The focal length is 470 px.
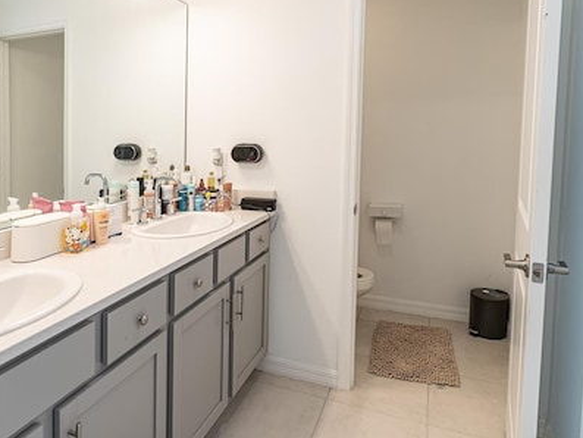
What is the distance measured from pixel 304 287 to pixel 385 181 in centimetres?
130

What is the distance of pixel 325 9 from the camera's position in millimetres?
2213

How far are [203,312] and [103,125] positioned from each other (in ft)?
3.25

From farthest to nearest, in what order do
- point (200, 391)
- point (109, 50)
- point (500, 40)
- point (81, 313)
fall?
point (500, 40), point (109, 50), point (200, 391), point (81, 313)

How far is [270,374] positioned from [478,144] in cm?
198

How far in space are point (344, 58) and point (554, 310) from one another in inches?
55.1

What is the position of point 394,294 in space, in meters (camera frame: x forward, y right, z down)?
(3.49, 0.74, 0.54)

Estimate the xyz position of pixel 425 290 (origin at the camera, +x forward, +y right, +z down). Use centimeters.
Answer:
(342, 93, 50)

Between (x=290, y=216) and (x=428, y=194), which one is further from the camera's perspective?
(x=428, y=194)

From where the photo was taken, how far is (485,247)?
325cm

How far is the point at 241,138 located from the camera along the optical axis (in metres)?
2.45

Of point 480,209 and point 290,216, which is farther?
point 480,209

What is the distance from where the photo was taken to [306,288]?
8.00 ft

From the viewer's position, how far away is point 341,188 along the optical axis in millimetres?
2299

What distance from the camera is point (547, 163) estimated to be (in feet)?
4.46

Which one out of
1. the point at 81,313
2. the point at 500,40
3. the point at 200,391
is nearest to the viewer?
the point at 81,313

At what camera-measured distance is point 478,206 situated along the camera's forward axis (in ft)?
10.6

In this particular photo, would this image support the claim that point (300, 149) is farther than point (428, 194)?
No

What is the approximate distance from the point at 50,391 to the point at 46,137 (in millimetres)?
1078

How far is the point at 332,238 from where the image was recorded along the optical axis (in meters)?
2.35

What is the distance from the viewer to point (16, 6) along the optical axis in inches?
59.8

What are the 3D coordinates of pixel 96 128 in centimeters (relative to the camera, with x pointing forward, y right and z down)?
(199, -87, -40)

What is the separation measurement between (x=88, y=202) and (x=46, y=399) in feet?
3.63
